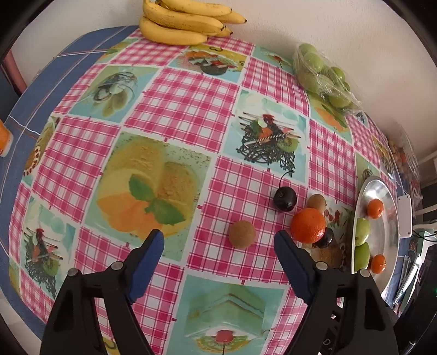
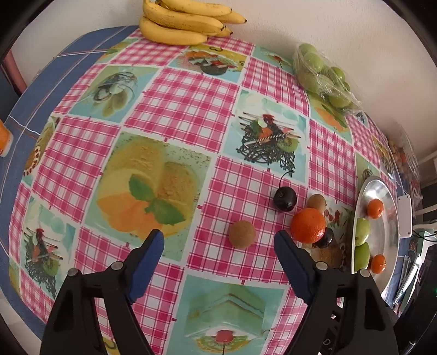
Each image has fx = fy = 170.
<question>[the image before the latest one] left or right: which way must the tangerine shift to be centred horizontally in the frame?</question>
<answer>left</answer>
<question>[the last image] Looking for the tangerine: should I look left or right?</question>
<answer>right</answer>
